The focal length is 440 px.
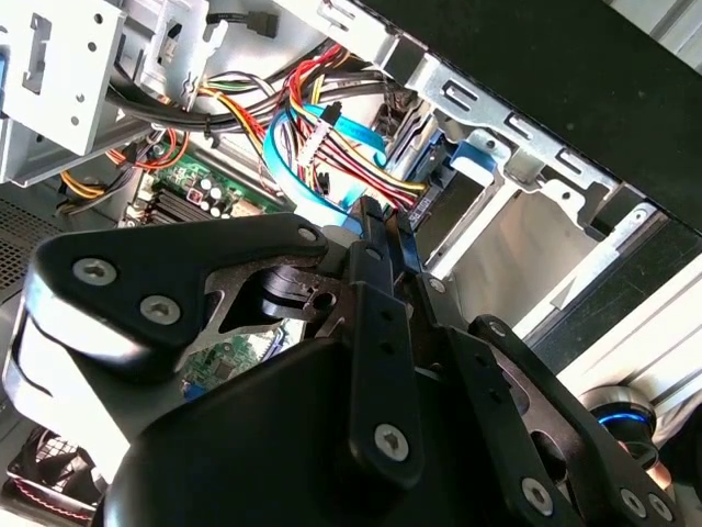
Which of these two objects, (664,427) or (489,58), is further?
(664,427)

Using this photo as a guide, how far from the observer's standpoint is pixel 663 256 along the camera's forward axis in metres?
0.154

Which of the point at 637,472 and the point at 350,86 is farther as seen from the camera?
the point at 350,86

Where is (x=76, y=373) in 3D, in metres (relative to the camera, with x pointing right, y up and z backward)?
(-0.043, -0.018, -0.067)

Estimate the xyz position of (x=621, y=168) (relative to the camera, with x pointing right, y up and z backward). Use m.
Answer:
(0.089, 0.030, -0.141)

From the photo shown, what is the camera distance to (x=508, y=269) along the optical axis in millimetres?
267

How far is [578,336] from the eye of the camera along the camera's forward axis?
174 mm

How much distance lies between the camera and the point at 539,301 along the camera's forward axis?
0.180 meters

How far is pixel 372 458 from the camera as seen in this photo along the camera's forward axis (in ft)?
0.200

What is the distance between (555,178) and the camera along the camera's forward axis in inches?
6.35

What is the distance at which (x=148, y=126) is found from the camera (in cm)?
29.3

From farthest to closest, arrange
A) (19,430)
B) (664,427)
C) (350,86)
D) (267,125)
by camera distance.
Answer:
(664,427) > (19,430) > (267,125) > (350,86)

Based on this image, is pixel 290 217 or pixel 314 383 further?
pixel 290 217

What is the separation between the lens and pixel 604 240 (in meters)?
0.161

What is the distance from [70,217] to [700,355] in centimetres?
54.2

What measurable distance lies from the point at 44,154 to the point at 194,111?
99mm

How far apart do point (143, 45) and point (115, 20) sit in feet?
0.546

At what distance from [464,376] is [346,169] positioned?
0.340 ft

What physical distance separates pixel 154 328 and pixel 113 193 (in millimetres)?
316

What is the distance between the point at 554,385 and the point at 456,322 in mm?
29

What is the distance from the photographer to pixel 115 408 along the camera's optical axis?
2.55 inches

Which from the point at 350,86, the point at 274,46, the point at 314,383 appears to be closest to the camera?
the point at 314,383

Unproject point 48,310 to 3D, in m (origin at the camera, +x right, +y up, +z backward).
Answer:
(-0.047, -0.008, -0.067)
